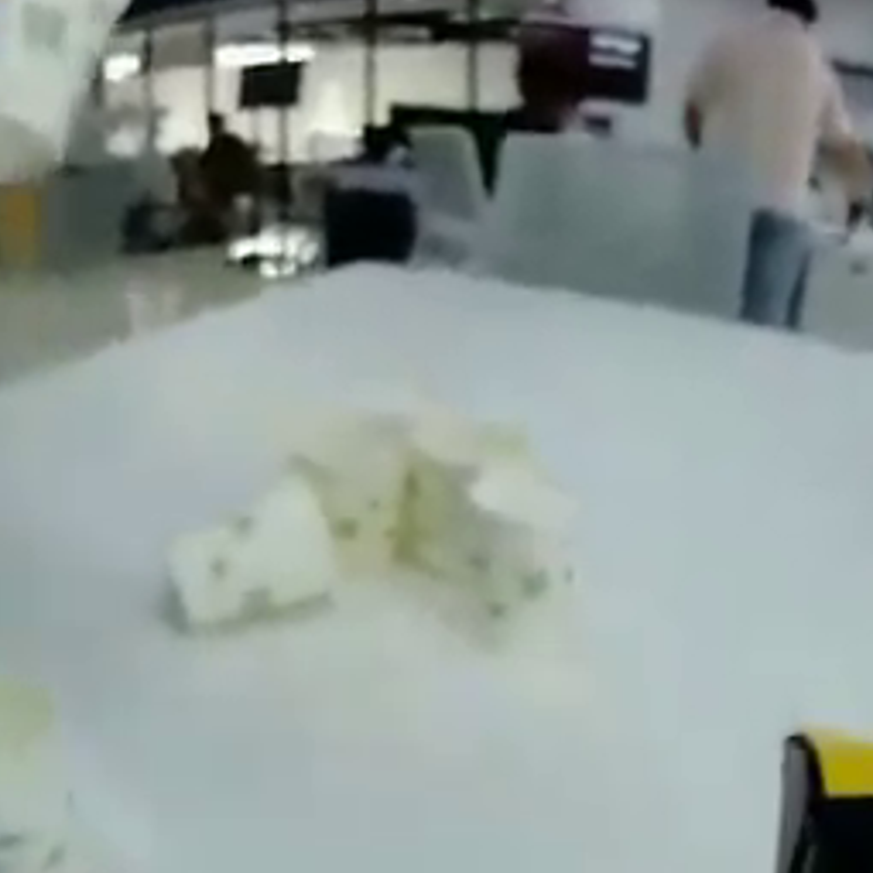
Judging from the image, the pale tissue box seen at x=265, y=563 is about 8.5 cm long.
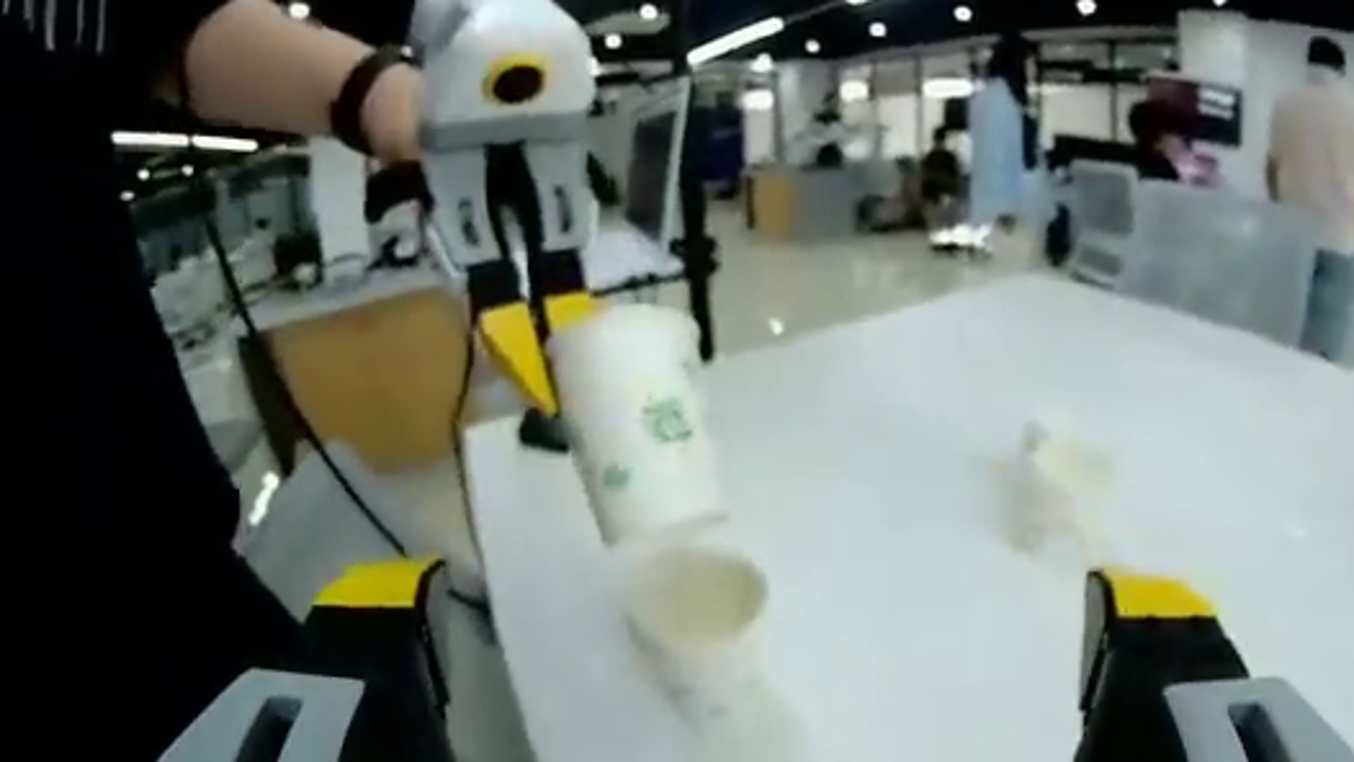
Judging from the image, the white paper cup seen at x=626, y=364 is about 8.6 cm long.
